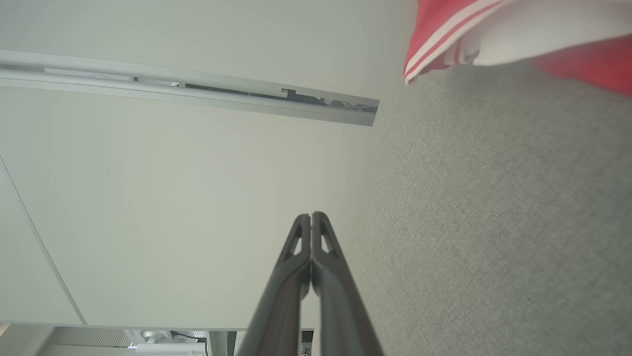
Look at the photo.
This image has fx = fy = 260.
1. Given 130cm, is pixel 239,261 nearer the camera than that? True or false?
True
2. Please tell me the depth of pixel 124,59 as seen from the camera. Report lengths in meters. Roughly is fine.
I'd estimate 0.57m.
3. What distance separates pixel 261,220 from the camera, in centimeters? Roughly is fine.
Estimated at 83cm.
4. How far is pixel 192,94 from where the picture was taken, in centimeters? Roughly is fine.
It's roughly 66cm from the lens.
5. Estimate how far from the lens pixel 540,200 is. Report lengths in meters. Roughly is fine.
0.13m.
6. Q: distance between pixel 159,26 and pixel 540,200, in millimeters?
My estimate is 731mm.
